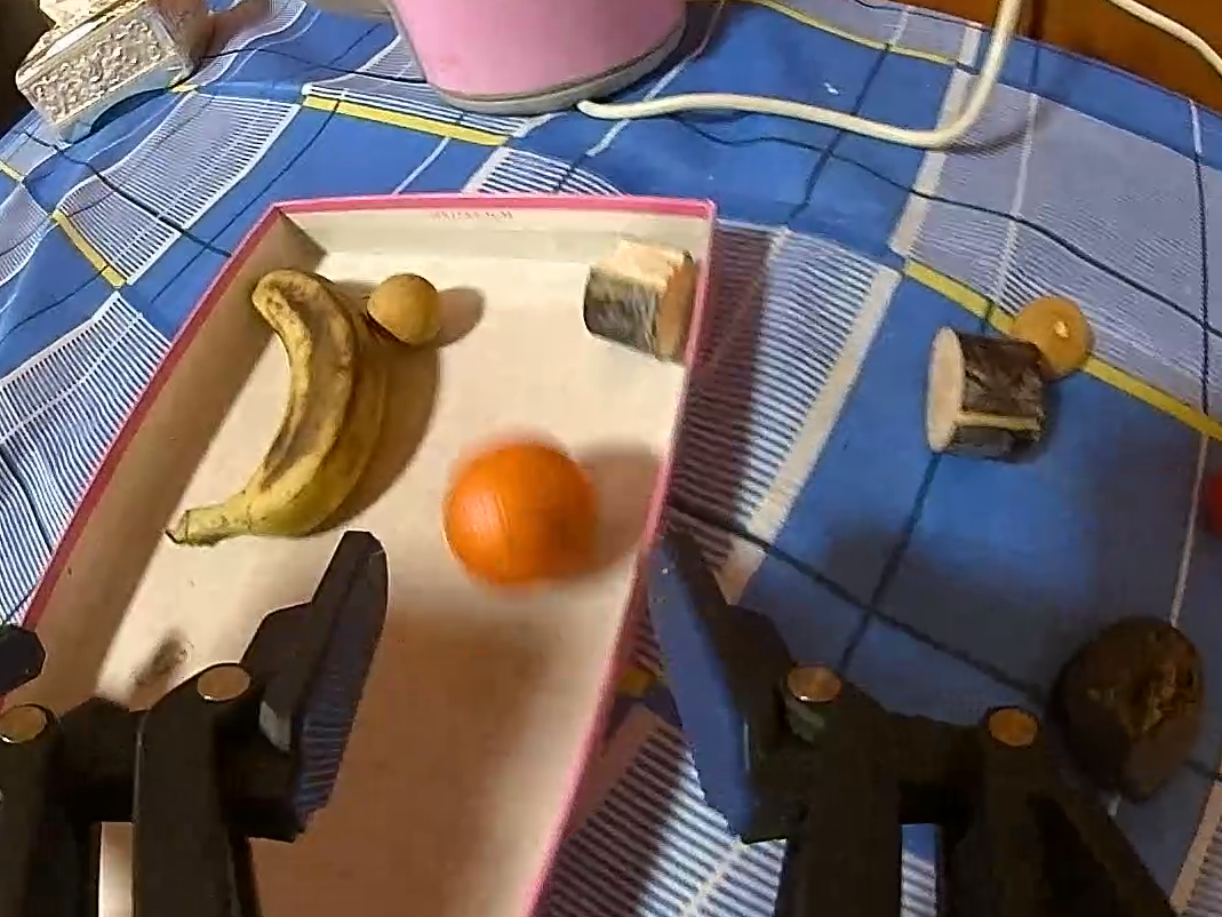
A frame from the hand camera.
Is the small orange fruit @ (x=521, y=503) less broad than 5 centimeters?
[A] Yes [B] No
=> [A] Yes
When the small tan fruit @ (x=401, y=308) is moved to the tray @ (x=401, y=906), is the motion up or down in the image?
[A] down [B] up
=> [A] down
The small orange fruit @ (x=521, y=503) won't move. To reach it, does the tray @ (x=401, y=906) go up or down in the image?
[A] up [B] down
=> [A] up
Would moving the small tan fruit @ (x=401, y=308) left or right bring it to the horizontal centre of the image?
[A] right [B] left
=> [A] right
